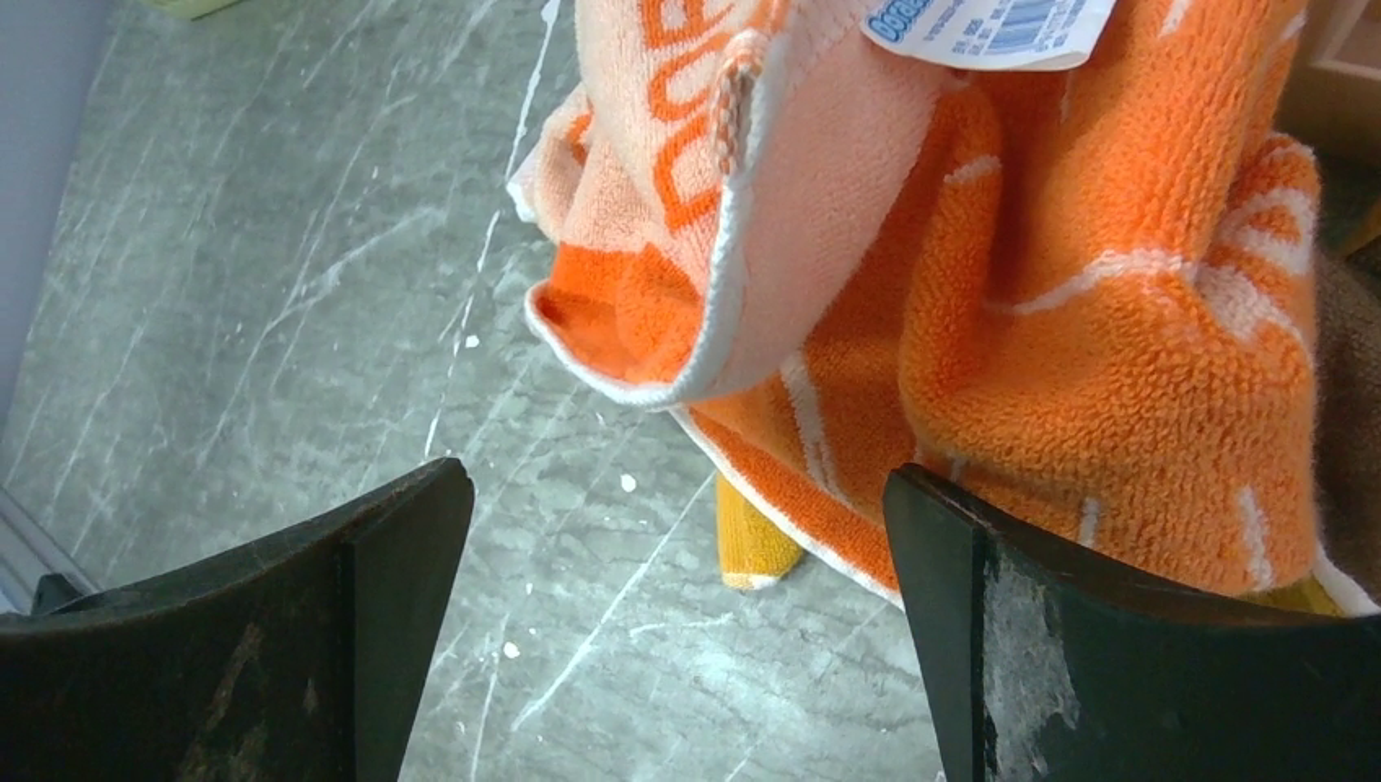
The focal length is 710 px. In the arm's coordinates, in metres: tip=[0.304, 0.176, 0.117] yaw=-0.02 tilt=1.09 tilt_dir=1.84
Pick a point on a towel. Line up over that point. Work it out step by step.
Towel: at (937, 267)
Spot straight below the gripper: (819, 481)
Error right in the picture ≈ 0.055 m
Error up in the picture ≈ 0.037 m
Picture right, in the arm's axes = (cos(yaw), sin(yaw)) = (cos(-0.02), sin(-0.02)) = (1.000, -0.020)
Picture up, in the arm's axes = (-sin(yaw), cos(yaw)) = (0.020, 1.000)
Move = error right × picture right + error up × picture up = 0.055 × (1.000, -0.020) + 0.037 × (0.020, 1.000) = (0.056, 0.036) m
Goal = tip + move = (0.304, 0.176) + (0.056, 0.036) = (0.360, 0.212) m
Length of the move = √(0.056² + 0.036²) = 0.067 m
Lined up to begin with (within 0.02 m)? 0.067 ≥ 0.02, so no
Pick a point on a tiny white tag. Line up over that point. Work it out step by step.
Tiny white tag: at (961, 33)
Spot straight below the gripper: (819, 481)
Error right in the picture ≈ 0.064 m
Error up in the picture ≈ 0.070 m
Picture right, in the arm's axes = (cos(yaw), sin(yaw)) = (cos(-0.02), sin(-0.02)) = (1.000, -0.020)
Picture up, in the arm's axes = (-sin(yaw), cos(yaw)) = (0.020, 1.000)
Move = error right × picture right + error up × picture up = 0.064 × (1.000, -0.020) + 0.070 × (0.020, 1.000) = (0.065, 0.069) m
Goal = tip + move = (0.304, 0.176) + (0.065, 0.069) = (0.369, 0.245) m
Length of the move = √(0.065² + 0.069²) = 0.095 m
Lined up to begin with (within 0.02 m)? 0.095 ≥ 0.02, so no
